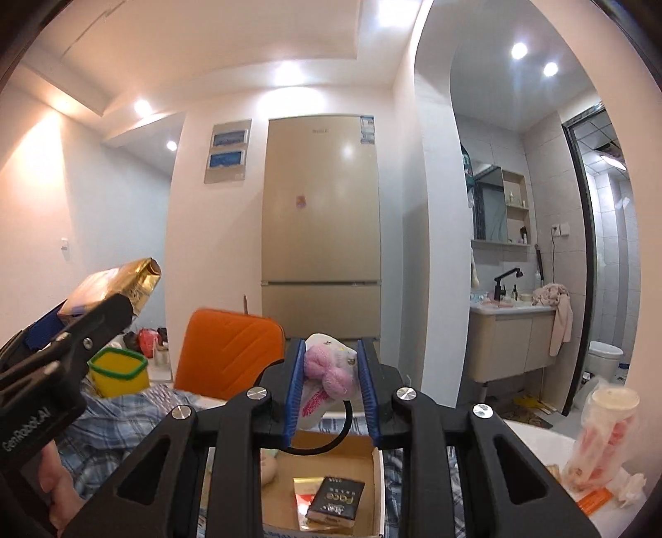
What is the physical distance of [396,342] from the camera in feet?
5.268

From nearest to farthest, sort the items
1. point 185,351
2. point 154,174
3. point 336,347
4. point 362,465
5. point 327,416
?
1. point 336,347
2. point 362,465
3. point 327,416
4. point 185,351
5. point 154,174

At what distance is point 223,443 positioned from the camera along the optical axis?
5.5 cm

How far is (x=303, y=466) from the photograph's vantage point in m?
0.289

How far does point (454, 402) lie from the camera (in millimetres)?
1167

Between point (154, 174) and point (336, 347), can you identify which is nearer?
point (336, 347)

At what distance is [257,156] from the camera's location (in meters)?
1.570

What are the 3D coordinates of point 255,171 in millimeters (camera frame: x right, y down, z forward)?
(-513, -733, 1572)

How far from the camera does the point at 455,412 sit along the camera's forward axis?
2.74 inches

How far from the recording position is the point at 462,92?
1.316 metres

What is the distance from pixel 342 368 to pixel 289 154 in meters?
1.156

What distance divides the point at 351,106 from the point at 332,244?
1.245 metres

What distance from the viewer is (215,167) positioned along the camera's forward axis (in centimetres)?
157.3

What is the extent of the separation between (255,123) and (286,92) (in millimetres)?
361

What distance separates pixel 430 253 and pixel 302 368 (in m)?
1.168

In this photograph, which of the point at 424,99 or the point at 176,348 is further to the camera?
the point at 176,348

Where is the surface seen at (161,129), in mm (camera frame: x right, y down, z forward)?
(-1679, -1489, 1780)
